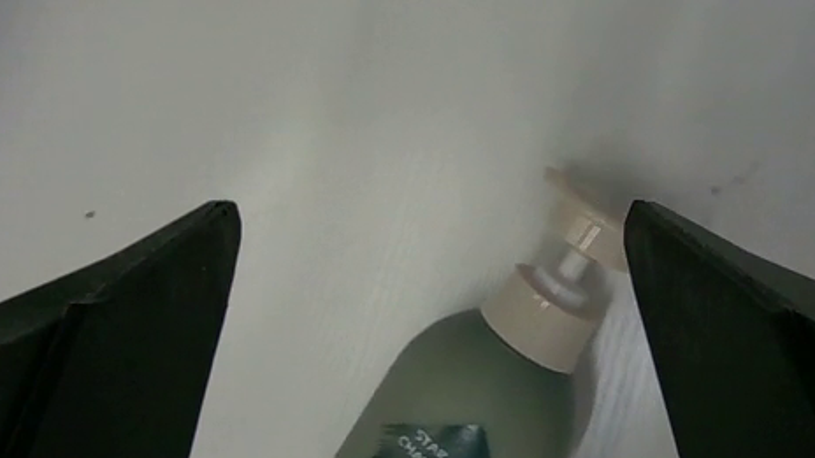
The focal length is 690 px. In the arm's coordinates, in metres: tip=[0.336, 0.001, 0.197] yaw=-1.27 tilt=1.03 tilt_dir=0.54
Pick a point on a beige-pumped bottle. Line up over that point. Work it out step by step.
Beige-pumped bottle: pixel (455, 451)
Spot straight below the gripper: (569, 210)
Offset right in the image ≈ -0.044 m
Offset up in the image ≈ -0.096 m
Image right, in the arm's axes = (cos(yaw), sin(yaw)) = (cos(-1.27), sin(-1.27)) = (0.296, -0.955)
Image up, in the arm's axes = (-sin(yaw), cos(yaw)) = (0.955, 0.296)
Move = offset right * image right + offset up * image up = -0.044 * (0.296, -0.955) + (-0.096) * (0.955, 0.296) = (-0.105, 0.014) m
Goal = tip + move = (0.336, 0.001) + (-0.105, 0.014) = (0.231, 0.015) m
Distance to move = sqrt((-0.105)^2 + 0.014^2) = 0.106 m
Lined up before the move (within 0.02 m)? 0.106 >= 0.02, so no
